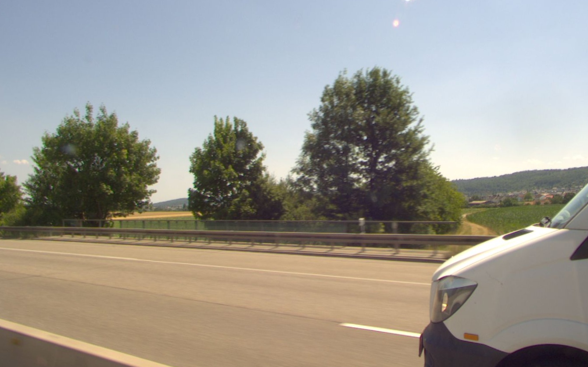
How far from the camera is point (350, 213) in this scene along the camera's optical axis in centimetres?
2755

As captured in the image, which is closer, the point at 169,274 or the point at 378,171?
the point at 169,274

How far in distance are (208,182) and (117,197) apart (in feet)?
22.2

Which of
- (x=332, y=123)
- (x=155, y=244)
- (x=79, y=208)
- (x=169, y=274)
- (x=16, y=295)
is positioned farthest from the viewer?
(x=79, y=208)

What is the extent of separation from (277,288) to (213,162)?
26.1 metres

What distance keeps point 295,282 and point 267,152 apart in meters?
26.1

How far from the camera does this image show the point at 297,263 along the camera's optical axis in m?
13.5

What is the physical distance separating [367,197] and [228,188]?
11.0 meters

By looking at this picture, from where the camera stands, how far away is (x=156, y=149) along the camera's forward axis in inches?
1395

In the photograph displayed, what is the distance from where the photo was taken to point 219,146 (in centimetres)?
3369

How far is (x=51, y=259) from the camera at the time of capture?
1587 centimetres

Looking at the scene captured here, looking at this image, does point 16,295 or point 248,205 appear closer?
point 16,295

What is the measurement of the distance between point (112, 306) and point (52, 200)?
32.7m

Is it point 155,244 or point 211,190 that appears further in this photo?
point 211,190

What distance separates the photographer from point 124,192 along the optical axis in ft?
110

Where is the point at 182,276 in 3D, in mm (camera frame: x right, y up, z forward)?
(-2766, -2243, 10959)

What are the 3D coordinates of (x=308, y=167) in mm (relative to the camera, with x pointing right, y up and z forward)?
(1005, 1009, 29169)

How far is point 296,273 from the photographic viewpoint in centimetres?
1110

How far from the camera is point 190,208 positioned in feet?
113

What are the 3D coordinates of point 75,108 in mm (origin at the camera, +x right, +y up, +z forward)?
(-15511, 5060, 33016)

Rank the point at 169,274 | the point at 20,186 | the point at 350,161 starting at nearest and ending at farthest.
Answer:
the point at 169,274, the point at 350,161, the point at 20,186

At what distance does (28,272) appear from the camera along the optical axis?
12.0m

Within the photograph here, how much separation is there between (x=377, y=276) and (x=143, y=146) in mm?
28168
